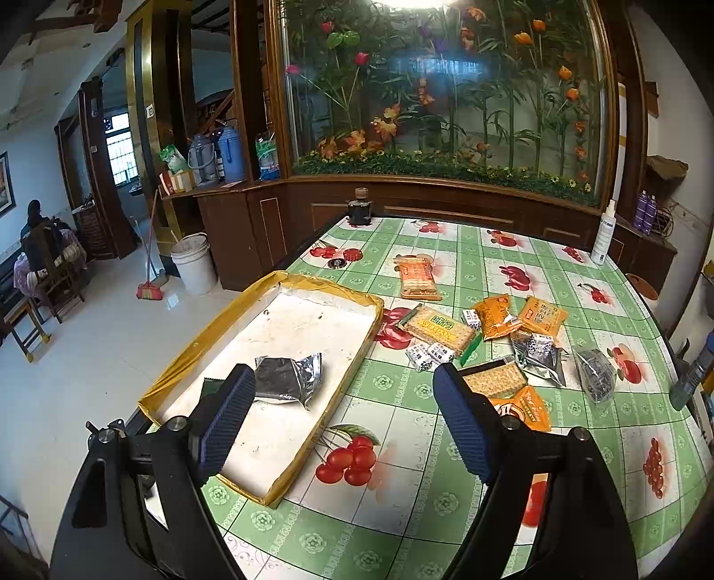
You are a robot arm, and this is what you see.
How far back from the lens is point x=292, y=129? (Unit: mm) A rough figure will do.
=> It's about 1326 mm away.
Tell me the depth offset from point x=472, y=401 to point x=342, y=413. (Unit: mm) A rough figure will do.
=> It's 192 mm farther away.
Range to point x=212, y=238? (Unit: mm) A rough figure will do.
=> Maybe 1651 mm.
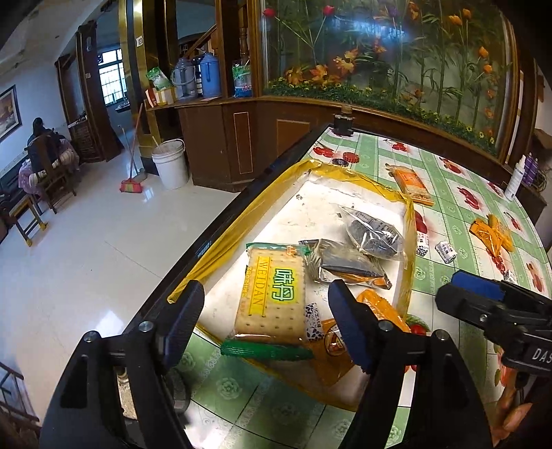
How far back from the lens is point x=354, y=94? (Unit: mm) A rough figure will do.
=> It's about 1045 mm away.
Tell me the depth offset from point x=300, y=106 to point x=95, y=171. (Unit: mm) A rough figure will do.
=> It's 1225 mm farther away.
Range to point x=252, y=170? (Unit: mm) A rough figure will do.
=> Maybe 1616 mm.
